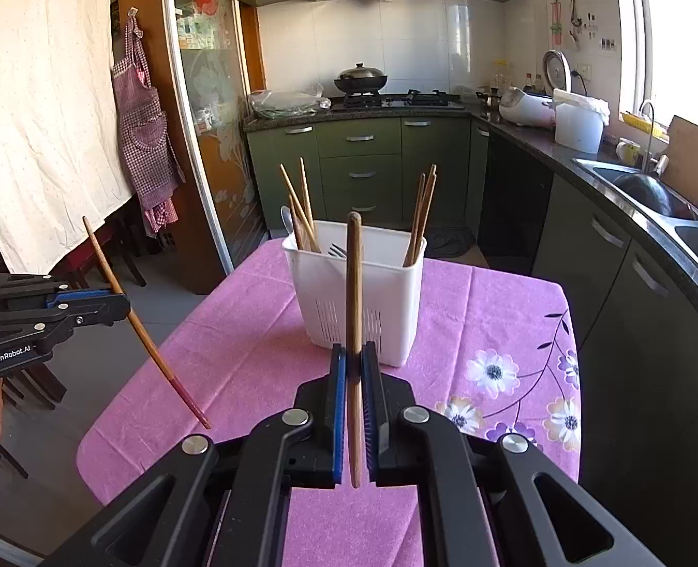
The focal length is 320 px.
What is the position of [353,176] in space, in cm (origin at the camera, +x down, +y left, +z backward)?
(-61.7, -2.4, -177.2)

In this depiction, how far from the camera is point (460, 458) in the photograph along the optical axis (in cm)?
6.3

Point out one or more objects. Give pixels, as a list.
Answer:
- sliding glass door (201, 144)

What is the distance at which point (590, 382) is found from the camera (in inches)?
26.14

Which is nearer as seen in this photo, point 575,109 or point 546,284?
point 546,284

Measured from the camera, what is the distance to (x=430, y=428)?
7.5 centimetres

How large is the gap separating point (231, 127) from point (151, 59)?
636 mm

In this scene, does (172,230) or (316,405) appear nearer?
(316,405)

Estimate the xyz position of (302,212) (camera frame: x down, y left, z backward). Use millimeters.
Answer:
(-79, 52, -345)

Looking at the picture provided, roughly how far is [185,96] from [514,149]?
1324 mm

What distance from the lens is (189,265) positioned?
1552 millimetres

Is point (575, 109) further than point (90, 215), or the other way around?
point (90, 215)

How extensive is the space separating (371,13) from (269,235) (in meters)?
1.71

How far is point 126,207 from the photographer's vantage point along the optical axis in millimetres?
1893

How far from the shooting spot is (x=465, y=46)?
1.64 metres

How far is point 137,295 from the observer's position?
173.7 centimetres

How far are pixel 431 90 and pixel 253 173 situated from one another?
4.394 feet

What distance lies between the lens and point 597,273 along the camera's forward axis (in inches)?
25.33
